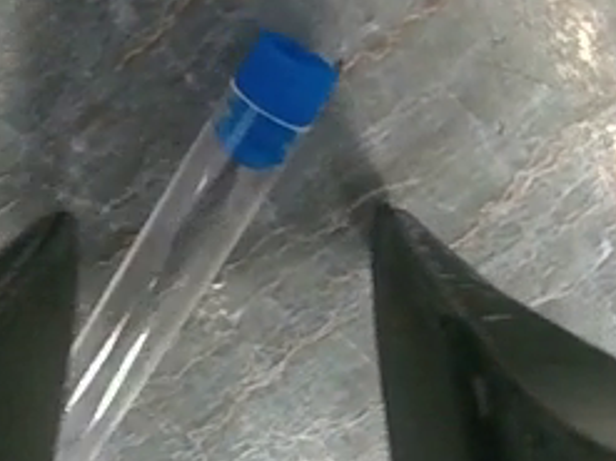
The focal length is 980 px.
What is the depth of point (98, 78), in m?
0.144
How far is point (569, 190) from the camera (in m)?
0.150
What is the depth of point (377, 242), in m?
0.138
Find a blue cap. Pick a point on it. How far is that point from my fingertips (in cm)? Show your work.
Where the fingertips would meet: at (222, 238), depth ≈ 14.9 cm
Blue cap: at (283, 85), depth ≈ 13.4 cm
Ahead = object depth − fingertip depth = 13.4 − 14.9 = -1.5 cm
Right of the fingertips ≈ 0.8 cm
Down from the fingertips ≈ -2.3 cm
Total distance = √(ahead² + right² + down²) = √((-1.5)² + 0.8² + (-2.3)²) = 2.9 cm
